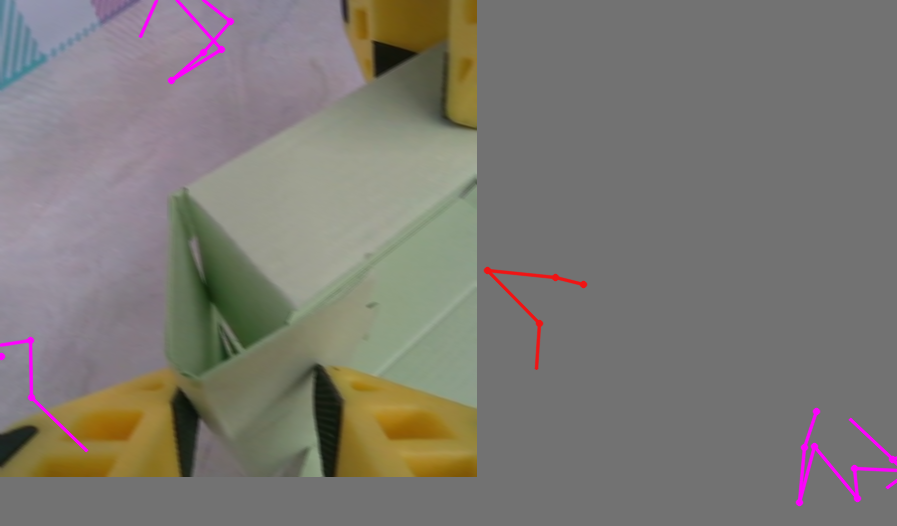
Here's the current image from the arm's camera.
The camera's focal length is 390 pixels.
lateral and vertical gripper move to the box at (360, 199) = right 23 mm, then up 43 mm
